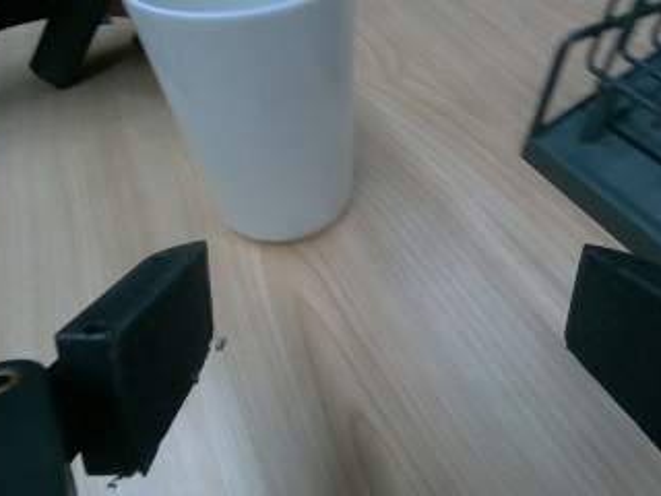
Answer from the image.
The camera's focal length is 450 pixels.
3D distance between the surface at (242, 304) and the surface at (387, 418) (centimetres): 7.2
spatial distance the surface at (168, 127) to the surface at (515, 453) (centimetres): 23.3
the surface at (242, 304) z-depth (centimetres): 18.2
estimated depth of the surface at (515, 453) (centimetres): 14.2
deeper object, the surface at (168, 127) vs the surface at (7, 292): surface at (168, 127)
